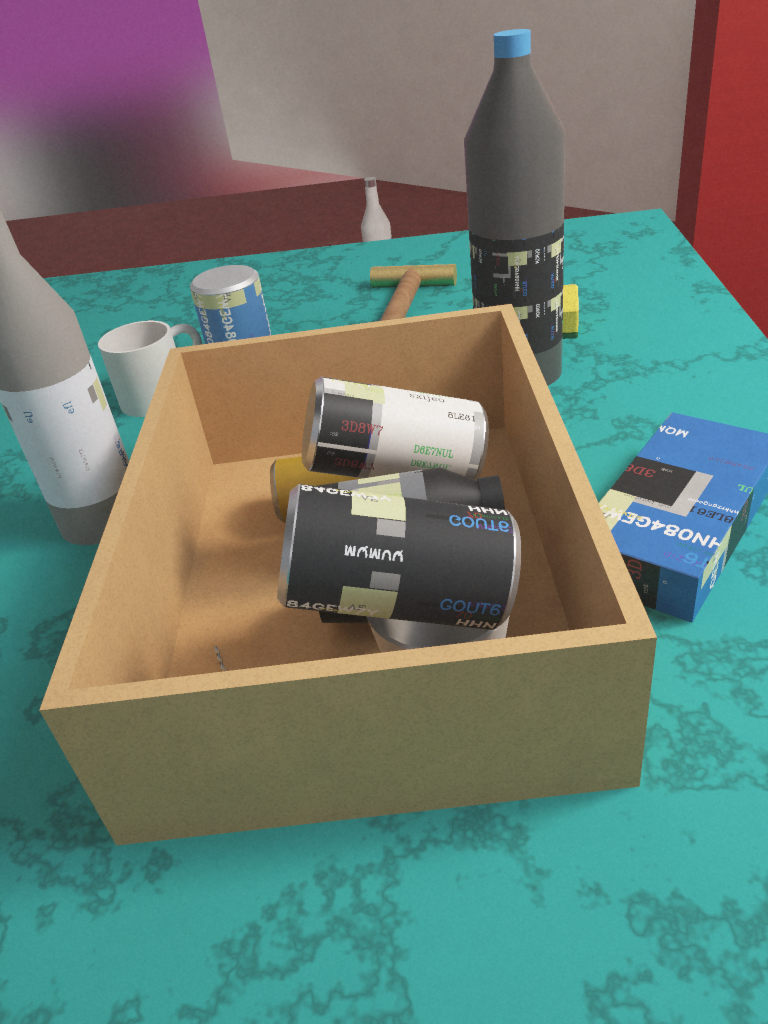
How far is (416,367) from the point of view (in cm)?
73.1

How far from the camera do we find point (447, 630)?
1.757ft

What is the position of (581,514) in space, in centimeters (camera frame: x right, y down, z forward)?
(11.4, 0.1, 47.5)

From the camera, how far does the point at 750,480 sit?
1.981 ft

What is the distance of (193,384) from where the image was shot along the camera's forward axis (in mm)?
730

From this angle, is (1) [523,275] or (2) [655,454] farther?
(1) [523,275]

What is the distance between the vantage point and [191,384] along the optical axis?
73.0cm

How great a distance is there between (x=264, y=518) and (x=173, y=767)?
300 millimetres

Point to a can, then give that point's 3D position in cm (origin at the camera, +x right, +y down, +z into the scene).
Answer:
(390, 431), at (0.4, -5.4, 55.1)

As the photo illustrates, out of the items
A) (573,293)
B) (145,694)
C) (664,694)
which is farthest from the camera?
(573,293)

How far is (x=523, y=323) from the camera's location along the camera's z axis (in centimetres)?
78.2

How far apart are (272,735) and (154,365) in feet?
1.761

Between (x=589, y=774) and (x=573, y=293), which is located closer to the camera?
(x=589, y=774)

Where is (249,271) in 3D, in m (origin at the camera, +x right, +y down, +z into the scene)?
(-0.144, -0.257, 0.879)

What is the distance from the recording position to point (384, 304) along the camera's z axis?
1042 mm

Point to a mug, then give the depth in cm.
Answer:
(141,363), 84.3 cm

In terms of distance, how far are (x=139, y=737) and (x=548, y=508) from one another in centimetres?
31.6

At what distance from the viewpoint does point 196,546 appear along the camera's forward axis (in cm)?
68.3

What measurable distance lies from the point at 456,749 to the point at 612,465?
358mm
